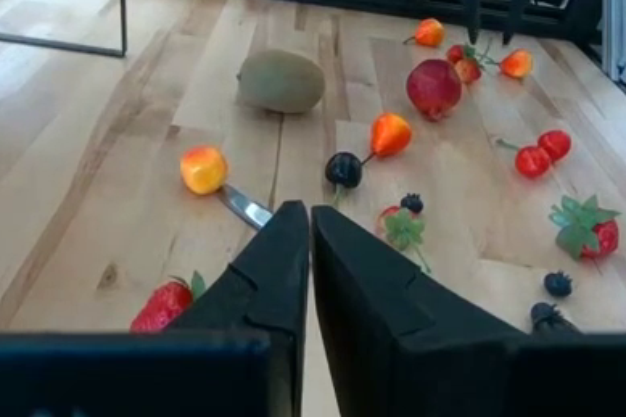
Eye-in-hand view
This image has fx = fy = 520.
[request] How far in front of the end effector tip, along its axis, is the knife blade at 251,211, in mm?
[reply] 198 millimeters
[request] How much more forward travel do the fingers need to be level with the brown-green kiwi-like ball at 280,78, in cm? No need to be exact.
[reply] 32 centimeters
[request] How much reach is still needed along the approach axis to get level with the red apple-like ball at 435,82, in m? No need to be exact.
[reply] 0.34 meters
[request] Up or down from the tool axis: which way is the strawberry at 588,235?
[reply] down
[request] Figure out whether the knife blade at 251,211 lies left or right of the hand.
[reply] left
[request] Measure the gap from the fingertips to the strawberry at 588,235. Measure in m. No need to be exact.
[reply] 0.29 meters
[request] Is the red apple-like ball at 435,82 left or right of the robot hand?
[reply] right
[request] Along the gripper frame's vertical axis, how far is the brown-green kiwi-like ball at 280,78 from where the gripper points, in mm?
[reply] 46 millimeters down
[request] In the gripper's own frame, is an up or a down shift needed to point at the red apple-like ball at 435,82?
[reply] down
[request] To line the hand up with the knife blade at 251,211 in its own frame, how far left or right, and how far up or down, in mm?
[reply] 17 millimeters left, 104 millimeters down
